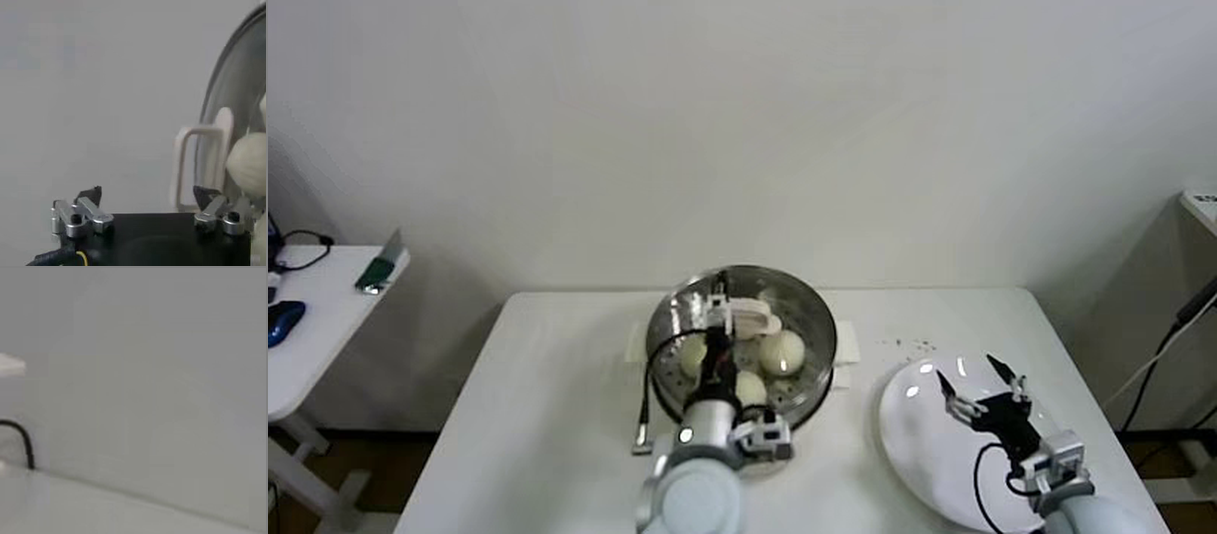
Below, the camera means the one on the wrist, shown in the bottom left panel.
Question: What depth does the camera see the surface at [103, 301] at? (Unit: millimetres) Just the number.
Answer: 587

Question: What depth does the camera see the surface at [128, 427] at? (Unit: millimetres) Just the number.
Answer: 599

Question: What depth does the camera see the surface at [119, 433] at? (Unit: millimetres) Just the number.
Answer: 605

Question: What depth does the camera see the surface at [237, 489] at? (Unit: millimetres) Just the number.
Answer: 549

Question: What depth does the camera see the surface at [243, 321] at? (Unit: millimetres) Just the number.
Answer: 517

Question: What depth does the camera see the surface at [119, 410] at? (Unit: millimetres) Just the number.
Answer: 601

